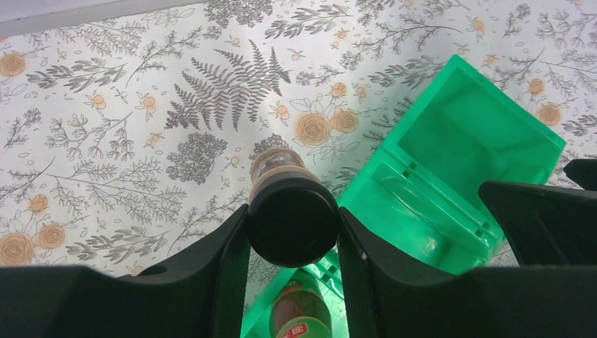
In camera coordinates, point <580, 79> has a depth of 15 inches.
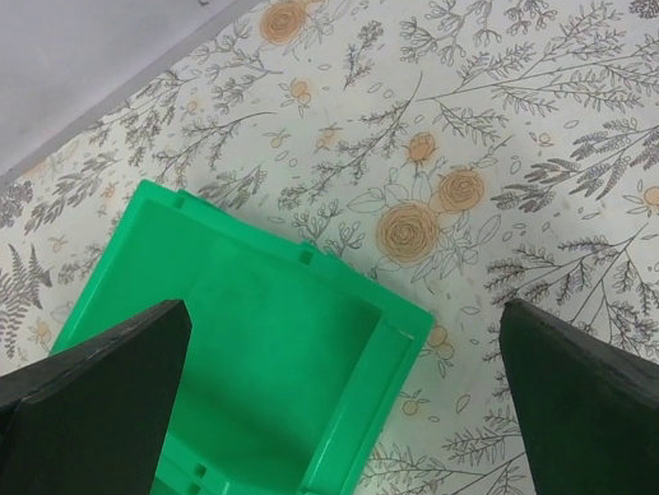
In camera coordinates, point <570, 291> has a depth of 11 inches.
